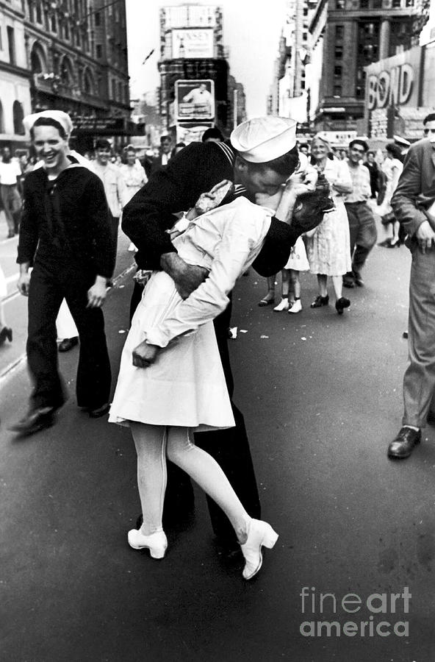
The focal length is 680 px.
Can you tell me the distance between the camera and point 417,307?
4.10 metres

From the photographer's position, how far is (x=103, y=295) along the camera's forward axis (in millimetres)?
4609

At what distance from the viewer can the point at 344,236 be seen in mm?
8266

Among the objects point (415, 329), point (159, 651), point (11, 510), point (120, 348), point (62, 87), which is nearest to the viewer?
point (159, 651)

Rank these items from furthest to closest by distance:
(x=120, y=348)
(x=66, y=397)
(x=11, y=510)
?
(x=120, y=348) > (x=66, y=397) > (x=11, y=510)

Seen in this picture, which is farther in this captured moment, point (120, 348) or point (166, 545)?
point (120, 348)

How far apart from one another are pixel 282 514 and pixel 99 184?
2437 mm

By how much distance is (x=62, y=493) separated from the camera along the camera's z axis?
367 cm

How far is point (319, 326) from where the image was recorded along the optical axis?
7.46 m

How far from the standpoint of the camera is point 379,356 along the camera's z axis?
632 cm

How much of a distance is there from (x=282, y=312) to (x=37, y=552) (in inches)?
217

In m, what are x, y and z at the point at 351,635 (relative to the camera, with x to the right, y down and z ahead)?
(0.50, 1.14, 2.54)

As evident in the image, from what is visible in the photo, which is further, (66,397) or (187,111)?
(187,111)

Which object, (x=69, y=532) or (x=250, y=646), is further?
(x=69, y=532)

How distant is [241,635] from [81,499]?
4.55 ft

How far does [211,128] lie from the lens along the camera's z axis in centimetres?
396

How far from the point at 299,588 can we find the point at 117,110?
75.9m

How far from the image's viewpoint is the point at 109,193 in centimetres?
1377

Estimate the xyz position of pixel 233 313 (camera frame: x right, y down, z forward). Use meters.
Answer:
(0.19, -0.21, 8.29)

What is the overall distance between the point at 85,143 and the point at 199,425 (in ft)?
143

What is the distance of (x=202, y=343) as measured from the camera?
104 inches

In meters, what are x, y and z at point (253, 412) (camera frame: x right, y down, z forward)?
(0.26, 0.59, 4.94)

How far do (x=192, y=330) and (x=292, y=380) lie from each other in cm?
333
